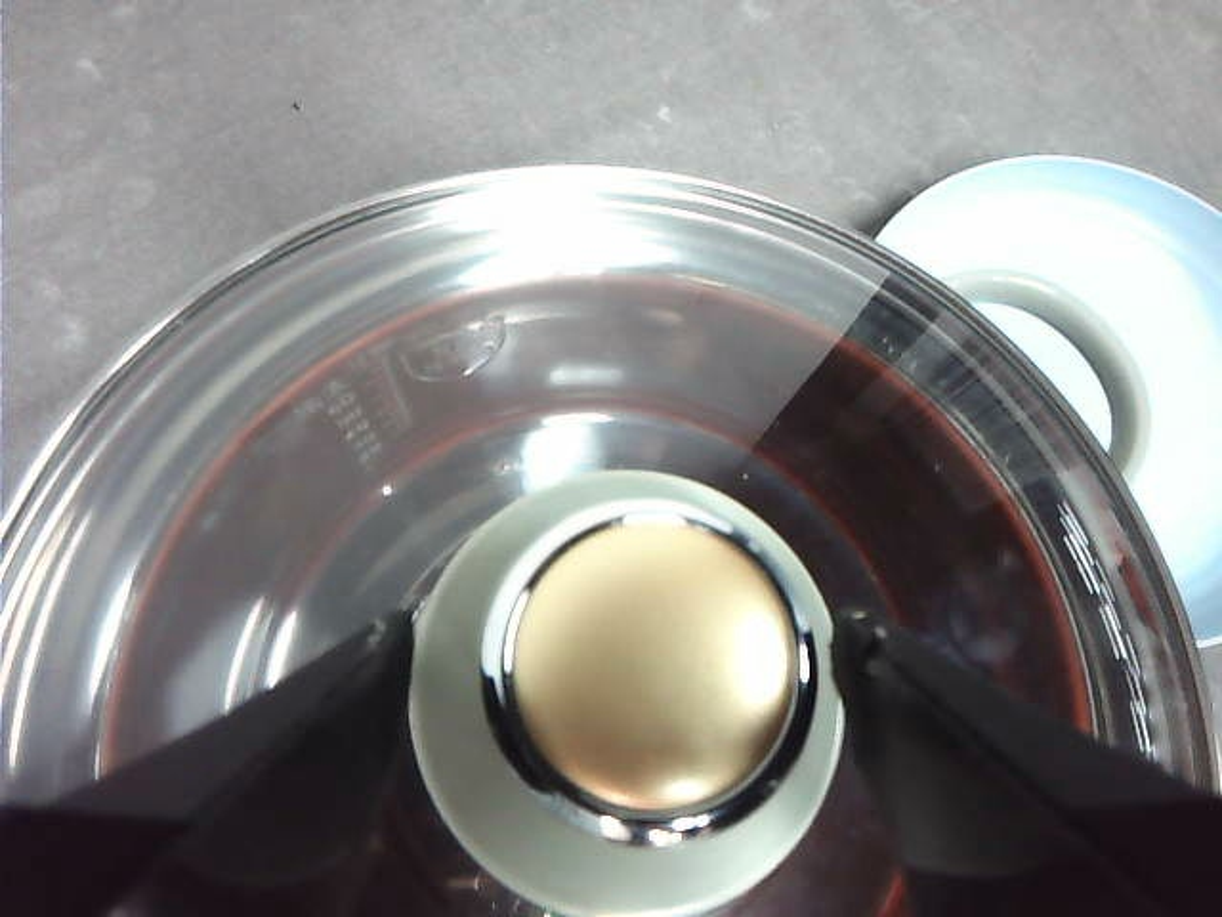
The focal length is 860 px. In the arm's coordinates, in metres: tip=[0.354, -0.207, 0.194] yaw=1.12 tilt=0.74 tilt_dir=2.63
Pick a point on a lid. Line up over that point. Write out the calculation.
Lid: pixel (464, 344)
Going straight down, the gripper lands at: (624, 635)
Gap right in the picture ≈ -0.036 m
Gap up in the picture ≈ 0.081 m
Picture right, in the arm's axes = (cos(yaw), sin(yaw)) = (cos(1.12), sin(1.12)) = (0.436, 0.900)
Picture up, in the arm's axes = (-sin(yaw), cos(yaw)) = (-0.900, 0.436)
Move = gap right * picture right + gap up * picture up = -0.036 * (0.436, 0.900) + 0.081 * (-0.900, 0.436) = (-0.089, 0.003) m
Goal = tip + move = (0.354, -0.207) + (-0.089, 0.003) = (0.265, -0.204) m
Distance to move = sqrt((-0.089)^2 + 0.003^2) = 0.089 m
Lined up already (within 0.02 m)? 0.089 >= 0.02, so no
